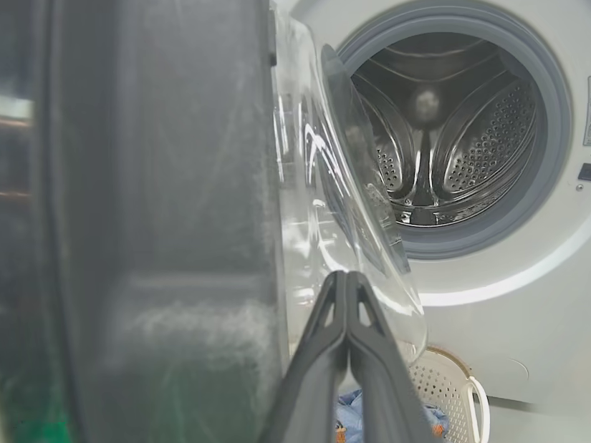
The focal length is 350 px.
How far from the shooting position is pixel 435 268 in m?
0.531

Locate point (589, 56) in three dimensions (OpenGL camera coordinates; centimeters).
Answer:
(32.1, 18.4, -35.0)

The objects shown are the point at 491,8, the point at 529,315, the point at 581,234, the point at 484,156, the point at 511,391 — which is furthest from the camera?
the point at 484,156

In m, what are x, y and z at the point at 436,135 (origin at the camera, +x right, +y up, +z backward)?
(0.315, 0.193, -0.763)

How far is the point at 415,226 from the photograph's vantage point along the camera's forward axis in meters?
0.539

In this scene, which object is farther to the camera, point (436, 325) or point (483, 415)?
point (436, 325)

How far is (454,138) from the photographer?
0.752 meters

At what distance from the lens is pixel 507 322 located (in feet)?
1.679

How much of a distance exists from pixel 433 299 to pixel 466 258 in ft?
0.284

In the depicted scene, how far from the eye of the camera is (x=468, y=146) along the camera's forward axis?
75.0 cm

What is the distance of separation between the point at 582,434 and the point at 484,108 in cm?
66.1

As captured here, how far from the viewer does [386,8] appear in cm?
39.2

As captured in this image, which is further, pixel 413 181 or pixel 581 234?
pixel 413 181

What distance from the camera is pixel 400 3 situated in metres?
0.385

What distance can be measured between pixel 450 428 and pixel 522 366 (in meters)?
0.163

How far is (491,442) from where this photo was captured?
0.552 meters

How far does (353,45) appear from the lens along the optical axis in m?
0.418

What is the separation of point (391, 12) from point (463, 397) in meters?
0.555

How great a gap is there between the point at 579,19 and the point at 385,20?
205 mm

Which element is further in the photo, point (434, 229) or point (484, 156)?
point (484, 156)

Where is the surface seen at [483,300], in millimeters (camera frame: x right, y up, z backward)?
(290, -123, -508)

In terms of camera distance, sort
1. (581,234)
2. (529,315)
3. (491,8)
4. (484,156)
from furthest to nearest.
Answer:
(484,156) > (529,315) > (581,234) > (491,8)

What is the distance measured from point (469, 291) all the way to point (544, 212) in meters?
0.163
